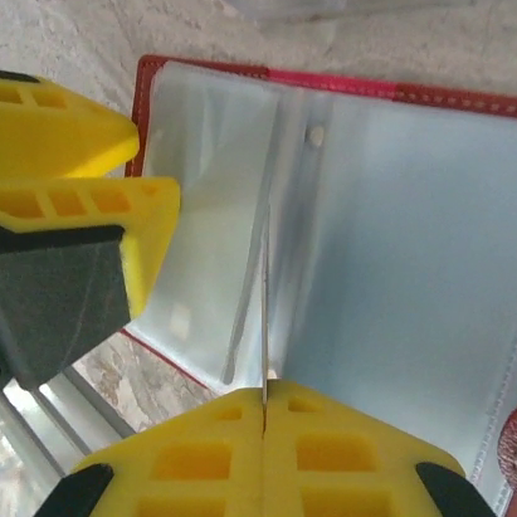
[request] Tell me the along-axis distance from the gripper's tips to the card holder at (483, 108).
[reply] 3.7 centimeters along the approach axis.
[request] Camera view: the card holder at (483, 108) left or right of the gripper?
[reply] The card holder at (483, 108)? right.
